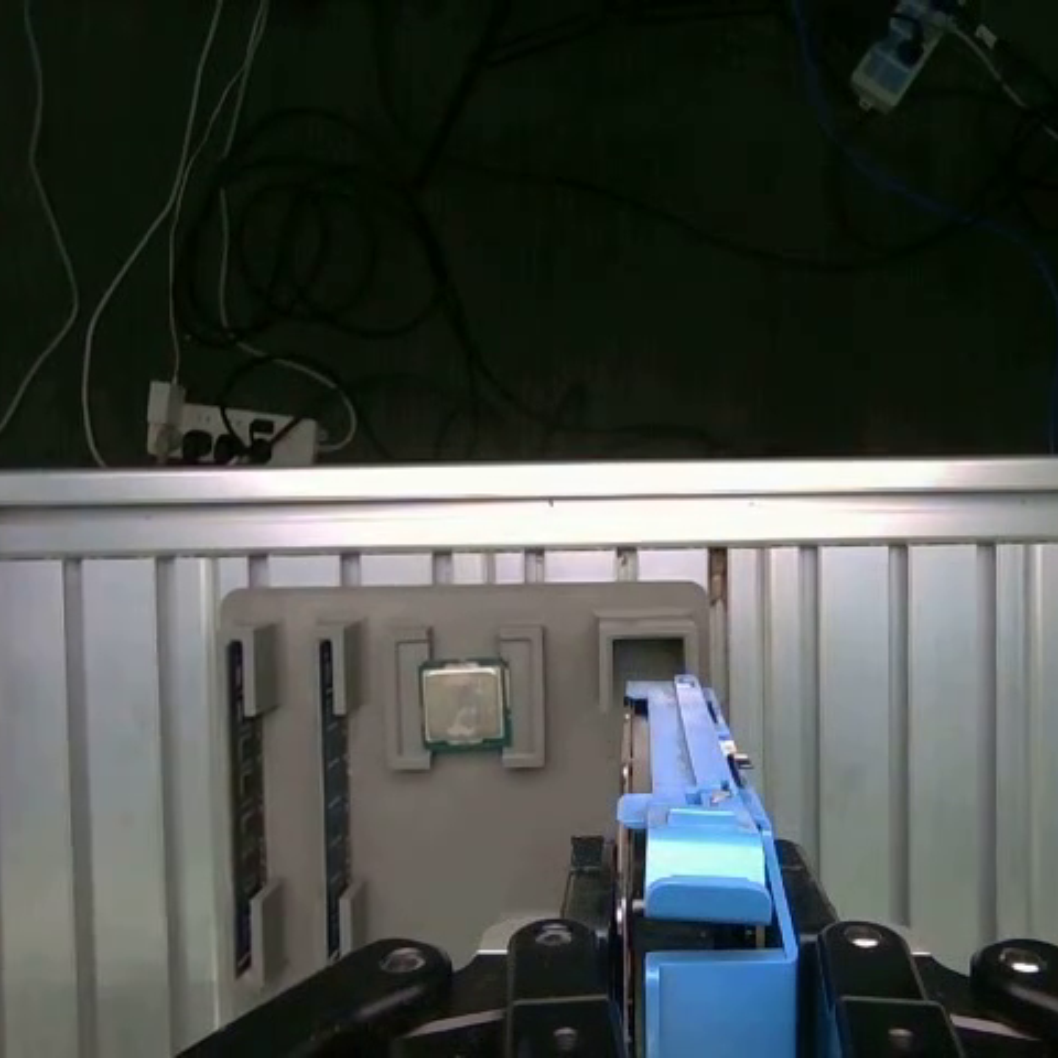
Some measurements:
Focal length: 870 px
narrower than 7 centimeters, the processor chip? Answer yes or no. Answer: yes
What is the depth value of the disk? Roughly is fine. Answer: 12 centimeters
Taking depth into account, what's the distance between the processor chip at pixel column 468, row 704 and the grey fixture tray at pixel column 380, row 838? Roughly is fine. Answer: 7 centimeters
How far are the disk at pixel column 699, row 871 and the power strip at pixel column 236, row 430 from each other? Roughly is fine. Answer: 124 centimeters
